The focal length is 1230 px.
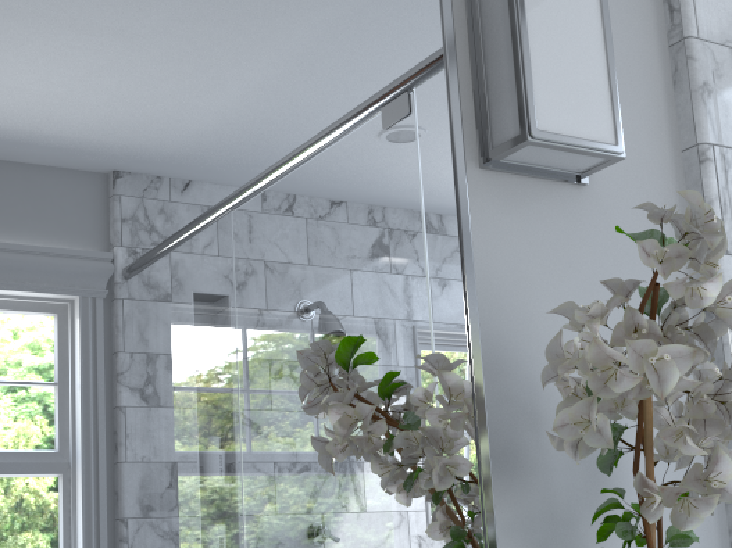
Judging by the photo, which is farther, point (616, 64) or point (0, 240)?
point (616, 64)

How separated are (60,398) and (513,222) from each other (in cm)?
64

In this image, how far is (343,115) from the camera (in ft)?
4.67

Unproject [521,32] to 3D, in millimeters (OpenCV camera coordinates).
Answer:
(191, -296, 1518)

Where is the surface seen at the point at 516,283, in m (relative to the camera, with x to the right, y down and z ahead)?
(0.19, 0.01, 1.53)

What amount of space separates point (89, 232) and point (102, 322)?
0.09m

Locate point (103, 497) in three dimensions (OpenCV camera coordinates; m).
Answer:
(-0.25, 0.21, 1.16)

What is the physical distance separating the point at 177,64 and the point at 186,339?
30 centimetres

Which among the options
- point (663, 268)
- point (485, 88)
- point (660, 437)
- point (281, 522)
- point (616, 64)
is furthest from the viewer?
point (616, 64)

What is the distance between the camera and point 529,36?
1527 millimetres

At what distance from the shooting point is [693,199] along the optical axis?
3.78 ft

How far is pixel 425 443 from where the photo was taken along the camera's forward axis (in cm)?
137

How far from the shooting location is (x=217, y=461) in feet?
4.04

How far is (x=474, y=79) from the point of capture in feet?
5.17

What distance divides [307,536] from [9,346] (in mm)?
356

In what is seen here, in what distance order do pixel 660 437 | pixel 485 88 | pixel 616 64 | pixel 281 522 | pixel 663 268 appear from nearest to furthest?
pixel 663 268 → pixel 281 522 → pixel 660 437 → pixel 485 88 → pixel 616 64

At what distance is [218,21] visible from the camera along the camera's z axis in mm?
1366

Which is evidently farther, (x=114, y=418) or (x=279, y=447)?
(x=279, y=447)

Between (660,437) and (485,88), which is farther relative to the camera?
(485,88)

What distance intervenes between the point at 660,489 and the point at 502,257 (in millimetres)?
391

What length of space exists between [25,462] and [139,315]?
0.18 metres

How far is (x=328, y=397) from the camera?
132cm

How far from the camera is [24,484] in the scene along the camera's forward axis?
1127 millimetres
